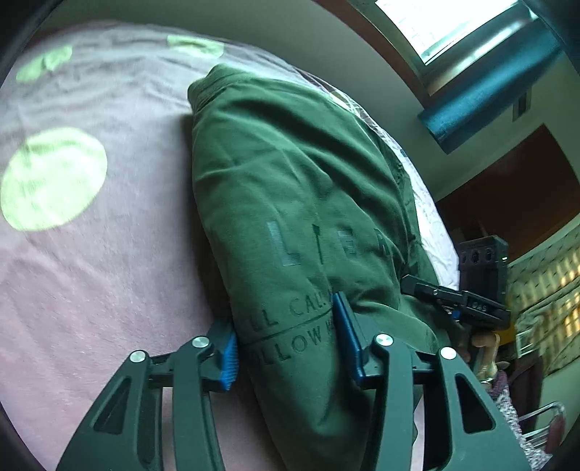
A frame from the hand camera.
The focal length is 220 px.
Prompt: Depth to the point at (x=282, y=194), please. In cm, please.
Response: 11.4 cm from the camera.

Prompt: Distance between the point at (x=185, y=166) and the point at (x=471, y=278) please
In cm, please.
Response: 37.0 cm

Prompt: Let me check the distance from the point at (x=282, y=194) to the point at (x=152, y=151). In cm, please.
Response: That's roughly 11.5 cm.

